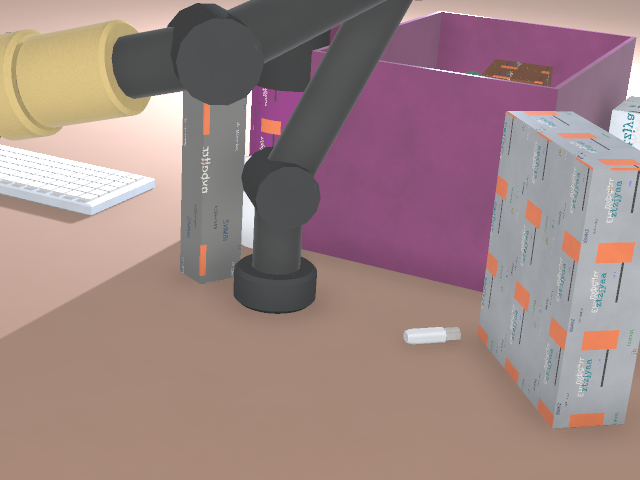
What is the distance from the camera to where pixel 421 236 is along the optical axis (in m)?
1.12

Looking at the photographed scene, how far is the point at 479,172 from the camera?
1072 mm

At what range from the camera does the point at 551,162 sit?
847 mm

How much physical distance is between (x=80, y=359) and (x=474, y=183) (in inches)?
16.69

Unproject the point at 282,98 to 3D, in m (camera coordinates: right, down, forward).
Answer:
(-0.043, -0.161, 1.227)

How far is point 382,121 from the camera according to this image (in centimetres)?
110.3

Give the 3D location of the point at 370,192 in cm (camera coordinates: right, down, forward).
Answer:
(5.3, -5.0, 113.3)

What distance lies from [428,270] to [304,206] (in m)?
0.19

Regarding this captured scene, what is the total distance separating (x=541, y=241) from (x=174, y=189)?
61.4 cm

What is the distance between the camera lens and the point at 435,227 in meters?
1.11

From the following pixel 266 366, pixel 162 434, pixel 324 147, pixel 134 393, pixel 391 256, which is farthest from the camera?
pixel 391 256

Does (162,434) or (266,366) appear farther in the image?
(266,366)

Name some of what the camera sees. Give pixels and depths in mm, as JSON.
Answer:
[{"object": "plug", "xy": [431, 335], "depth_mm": 982}]

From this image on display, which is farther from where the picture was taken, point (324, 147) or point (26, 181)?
point (26, 181)

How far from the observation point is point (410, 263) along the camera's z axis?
113.7 cm

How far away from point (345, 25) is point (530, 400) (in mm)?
370

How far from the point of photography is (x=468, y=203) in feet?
3.57

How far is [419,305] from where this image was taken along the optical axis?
1068 millimetres
